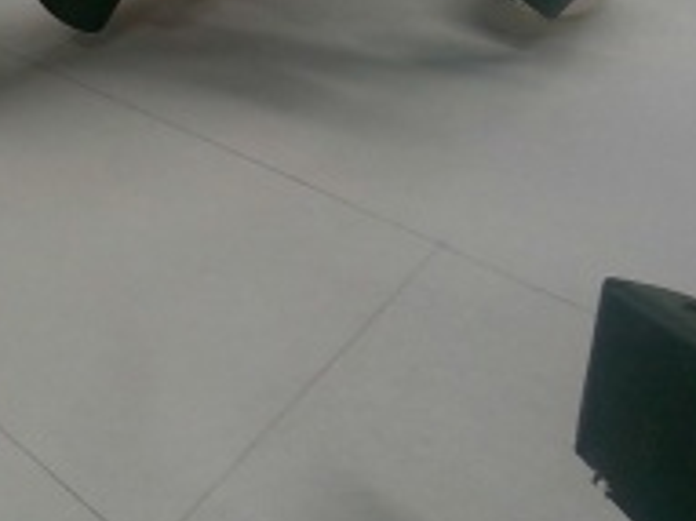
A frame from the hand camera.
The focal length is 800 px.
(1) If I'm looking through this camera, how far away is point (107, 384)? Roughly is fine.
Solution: About 15 cm
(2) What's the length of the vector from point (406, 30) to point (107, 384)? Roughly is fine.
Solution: About 15 cm
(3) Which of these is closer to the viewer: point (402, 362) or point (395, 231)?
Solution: Point (402, 362)
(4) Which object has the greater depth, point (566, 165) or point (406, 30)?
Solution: Point (406, 30)
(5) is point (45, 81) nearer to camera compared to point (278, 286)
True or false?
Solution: False
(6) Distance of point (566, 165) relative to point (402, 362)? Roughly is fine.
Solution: About 7 cm
